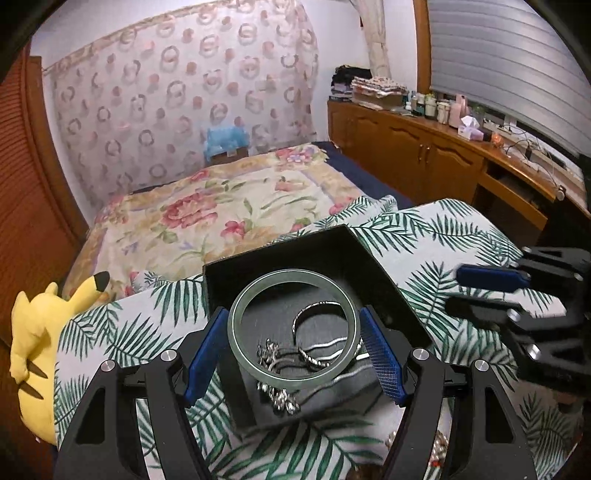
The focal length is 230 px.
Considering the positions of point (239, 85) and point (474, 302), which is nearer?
point (474, 302)

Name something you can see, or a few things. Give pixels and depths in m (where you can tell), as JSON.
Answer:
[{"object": "bangle", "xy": [293, 328]}, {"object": "box", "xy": [355, 255], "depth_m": 0.188}]

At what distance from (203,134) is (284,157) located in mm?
897

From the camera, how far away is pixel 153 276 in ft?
1.765

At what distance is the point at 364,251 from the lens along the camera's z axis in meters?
0.175

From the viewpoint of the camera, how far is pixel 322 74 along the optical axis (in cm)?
159.0

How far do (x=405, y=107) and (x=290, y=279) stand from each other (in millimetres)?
1751

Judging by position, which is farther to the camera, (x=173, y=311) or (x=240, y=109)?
(x=240, y=109)

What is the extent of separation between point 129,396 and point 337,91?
87.98 inches

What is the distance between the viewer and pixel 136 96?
1.109m

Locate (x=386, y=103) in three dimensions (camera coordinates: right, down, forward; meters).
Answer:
(0.644, -1.047, 1.263)

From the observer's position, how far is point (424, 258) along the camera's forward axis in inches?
9.31

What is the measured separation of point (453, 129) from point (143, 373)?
63.74 inches

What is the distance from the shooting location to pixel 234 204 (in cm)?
89.9

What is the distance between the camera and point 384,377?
0.254ft

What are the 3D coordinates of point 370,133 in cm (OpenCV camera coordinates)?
(56.6, -89.0, 148.0)

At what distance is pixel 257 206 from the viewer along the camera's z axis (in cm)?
87.1

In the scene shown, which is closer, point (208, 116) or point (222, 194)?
point (222, 194)
